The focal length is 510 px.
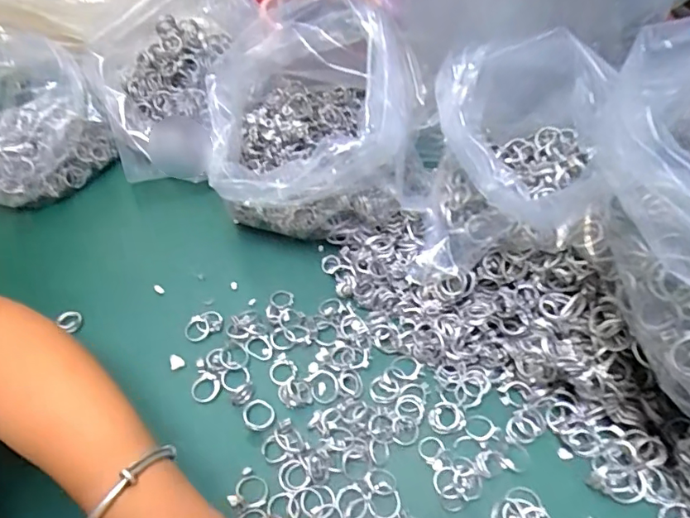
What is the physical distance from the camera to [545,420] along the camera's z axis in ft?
1.19

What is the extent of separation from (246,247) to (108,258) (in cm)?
12.6

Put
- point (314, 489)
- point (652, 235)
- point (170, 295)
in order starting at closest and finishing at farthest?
point (652, 235) → point (314, 489) → point (170, 295)

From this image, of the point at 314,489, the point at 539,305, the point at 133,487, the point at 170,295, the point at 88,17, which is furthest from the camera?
the point at 88,17

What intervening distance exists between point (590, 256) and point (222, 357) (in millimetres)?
271

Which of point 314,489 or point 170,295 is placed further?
point 170,295

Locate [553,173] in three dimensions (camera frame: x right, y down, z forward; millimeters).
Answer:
(147, -60, 367)

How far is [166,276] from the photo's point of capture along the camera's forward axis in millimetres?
444

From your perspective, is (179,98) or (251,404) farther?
(179,98)

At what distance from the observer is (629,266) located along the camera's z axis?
0.28 meters

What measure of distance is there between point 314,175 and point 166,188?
0.19 metres

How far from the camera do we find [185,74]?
53.0cm

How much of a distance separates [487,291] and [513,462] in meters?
0.12

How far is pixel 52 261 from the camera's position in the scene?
469 millimetres

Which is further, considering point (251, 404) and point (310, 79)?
point (310, 79)

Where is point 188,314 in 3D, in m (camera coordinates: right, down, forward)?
(-0.132, 0.046, 0.421)

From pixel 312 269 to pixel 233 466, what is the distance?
0.604ft

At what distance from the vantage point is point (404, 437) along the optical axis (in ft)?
1.17

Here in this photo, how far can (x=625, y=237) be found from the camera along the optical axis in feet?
0.95

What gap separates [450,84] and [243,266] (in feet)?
0.75

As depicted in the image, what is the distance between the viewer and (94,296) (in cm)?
43.9

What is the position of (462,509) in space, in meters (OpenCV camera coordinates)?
(0.076, 0.161, 0.324)

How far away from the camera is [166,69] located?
52.4cm
